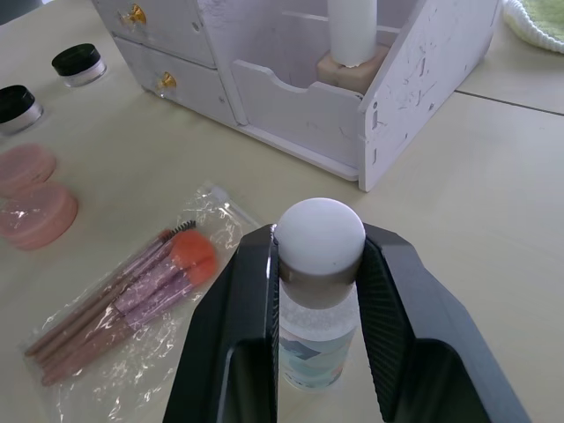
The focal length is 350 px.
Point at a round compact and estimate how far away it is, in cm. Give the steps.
Position in the image: (81, 65)
Edge pixels: (60, 75), (98, 54)
Apparent size = sqrt((98 - 60)**2 + (75 - 54)**2) = 43 px
Real size ~ 4.9 cm
Depth = focal length * real size / apparent size = 350 * 4.9 / 43 = 39.9 cm
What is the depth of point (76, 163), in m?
0.304
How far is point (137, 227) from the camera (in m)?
0.238
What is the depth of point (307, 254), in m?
0.084
